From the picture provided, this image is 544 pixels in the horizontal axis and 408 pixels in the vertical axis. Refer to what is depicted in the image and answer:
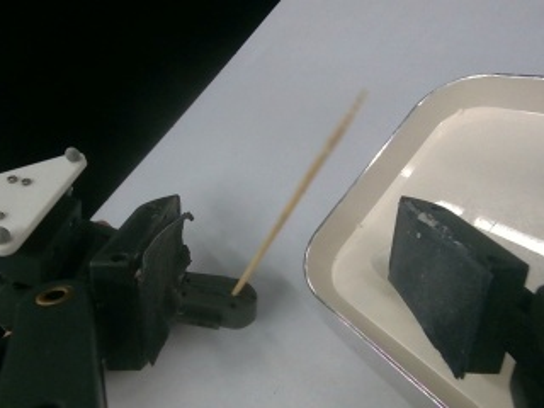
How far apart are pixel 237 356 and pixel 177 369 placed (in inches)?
1.99

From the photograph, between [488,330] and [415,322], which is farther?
[415,322]

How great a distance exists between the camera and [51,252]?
168 mm

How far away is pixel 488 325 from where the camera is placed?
7.0 cm

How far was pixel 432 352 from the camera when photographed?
0.16 metres

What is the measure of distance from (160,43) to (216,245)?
2.600 feet

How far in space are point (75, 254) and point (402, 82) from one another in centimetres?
24.0

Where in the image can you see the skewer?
[296,196]

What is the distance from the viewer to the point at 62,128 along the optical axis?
0.89m

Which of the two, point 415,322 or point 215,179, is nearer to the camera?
point 415,322

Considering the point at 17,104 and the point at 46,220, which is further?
the point at 17,104

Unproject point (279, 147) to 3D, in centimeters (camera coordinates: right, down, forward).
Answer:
(0.6, -4.8, 31.0)

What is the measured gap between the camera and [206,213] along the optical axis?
32.0 centimetres

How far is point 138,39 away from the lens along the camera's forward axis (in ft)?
2.89

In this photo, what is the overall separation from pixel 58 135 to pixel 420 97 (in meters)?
0.90

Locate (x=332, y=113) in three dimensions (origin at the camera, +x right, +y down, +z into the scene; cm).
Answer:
(4.7, -7.2, 29.6)

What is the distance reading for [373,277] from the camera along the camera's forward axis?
19.6cm

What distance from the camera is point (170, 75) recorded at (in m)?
0.95
